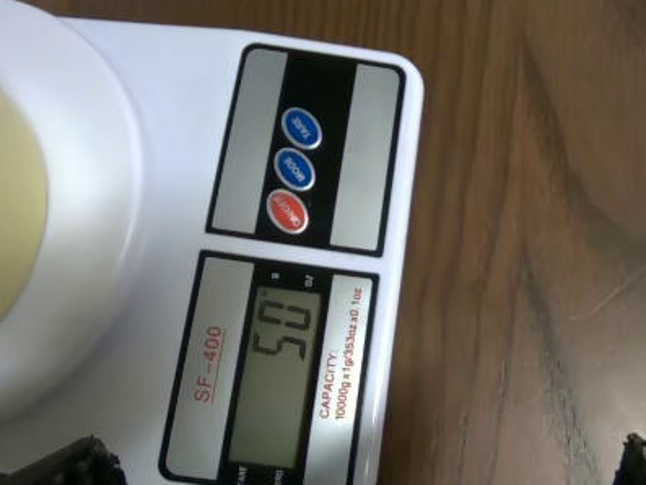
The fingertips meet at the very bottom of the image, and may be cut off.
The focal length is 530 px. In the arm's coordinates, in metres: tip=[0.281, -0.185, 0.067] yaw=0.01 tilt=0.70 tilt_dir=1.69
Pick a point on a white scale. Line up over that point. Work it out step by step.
White scale: pixel (189, 344)
Where the gripper would land: (390, 453)
Gap right in the image ~ -0.059 m
Gap up in the image ~ 0.031 m
Image right, in the arm's axes = (cos(yaw), sin(yaw)) = (cos(0.01), sin(0.01)) = (1.000, 0.010)
Image up, in the arm's axes = (-sin(yaw), cos(yaw)) = (-0.010, 1.000)
Move = gap right * image right + gap up * image up = -0.059 * (1.000, 0.010) + 0.031 * (-0.010, 1.000) = (-0.059, 0.030) m
New position = tip + move = (0.281, -0.185) + (-0.059, 0.030) = (0.222, -0.155) m
Distance to move = sqrt((-0.059)**2 + 0.030**2) = 0.066 m
Lined up already (within 0.02 m)? 0.066 >= 0.02, so no
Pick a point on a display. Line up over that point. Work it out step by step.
Display: pixel (282, 331)
Where the gripper would land: (390, 453)
Gap right in the image ~ -0.032 m
Gap up in the image ~ 0.035 m
Image right, in the arm's axes = (cos(yaw), sin(yaw)) = (cos(0.01), sin(0.01)) = (1.000, 0.010)
Image up, in the arm's axes = (-sin(yaw), cos(yaw)) = (-0.010, 1.000)
Move = gap right * image right + gap up * image up = -0.032 * (1.000, 0.010) + 0.035 * (-0.010, 1.000) = (-0.032, 0.035) m
New position = tip + move = (0.281, -0.185) + (-0.032, 0.035) = (0.249, -0.150) m
Distance to move = sqrt((-0.032)**2 + 0.035**2) = 0.047 m
Lined up already (within 0.02 m)? 0.047 >= 0.02, so no
